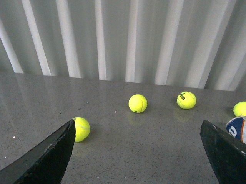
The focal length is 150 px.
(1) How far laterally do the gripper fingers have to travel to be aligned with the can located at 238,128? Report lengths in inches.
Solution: Right 11.6 in
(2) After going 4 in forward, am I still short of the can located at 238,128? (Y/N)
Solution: Y
